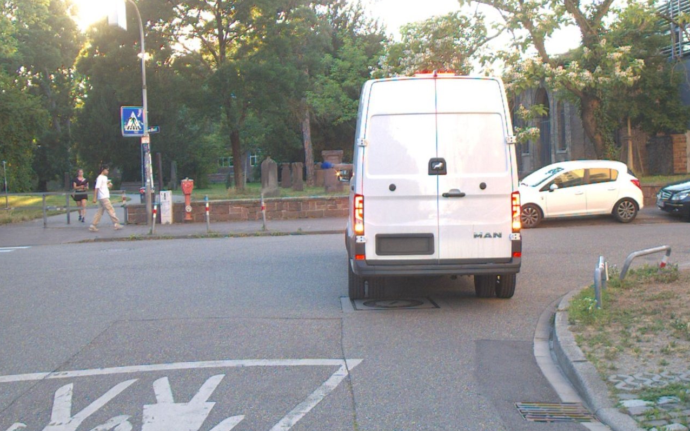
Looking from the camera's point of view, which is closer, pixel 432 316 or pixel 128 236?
pixel 432 316

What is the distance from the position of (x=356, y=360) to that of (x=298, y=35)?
4142 centimetres

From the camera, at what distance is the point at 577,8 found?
2609cm

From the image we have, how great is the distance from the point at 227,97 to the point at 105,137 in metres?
28.8

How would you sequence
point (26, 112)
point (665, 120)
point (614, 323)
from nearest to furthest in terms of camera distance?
point (614, 323)
point (665, 120)
point (26, 112)

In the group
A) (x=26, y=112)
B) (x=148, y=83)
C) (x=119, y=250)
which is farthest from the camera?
(x=148, y=83)

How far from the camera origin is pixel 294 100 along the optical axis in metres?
49.3

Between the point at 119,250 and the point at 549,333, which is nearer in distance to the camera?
the point at 549,333

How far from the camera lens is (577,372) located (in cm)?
692

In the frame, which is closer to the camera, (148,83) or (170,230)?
(170,230)

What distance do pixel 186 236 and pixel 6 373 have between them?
15.7 metres

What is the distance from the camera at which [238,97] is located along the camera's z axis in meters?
40.4

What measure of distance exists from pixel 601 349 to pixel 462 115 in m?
3.35

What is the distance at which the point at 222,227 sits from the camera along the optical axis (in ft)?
79.4

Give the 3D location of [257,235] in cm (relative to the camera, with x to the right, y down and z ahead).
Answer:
(-226, 49, 2272)

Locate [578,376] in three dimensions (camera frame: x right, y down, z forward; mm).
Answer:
(1825, 1199, 6888)

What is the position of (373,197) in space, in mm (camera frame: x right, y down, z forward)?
(324, -189, 9751)

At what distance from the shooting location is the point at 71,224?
2729 cm

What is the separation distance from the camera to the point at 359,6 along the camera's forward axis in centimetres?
6617

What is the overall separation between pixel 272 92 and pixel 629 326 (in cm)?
3459

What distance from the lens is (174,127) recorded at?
230 feet

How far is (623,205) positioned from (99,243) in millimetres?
13334

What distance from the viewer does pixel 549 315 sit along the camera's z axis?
966cm
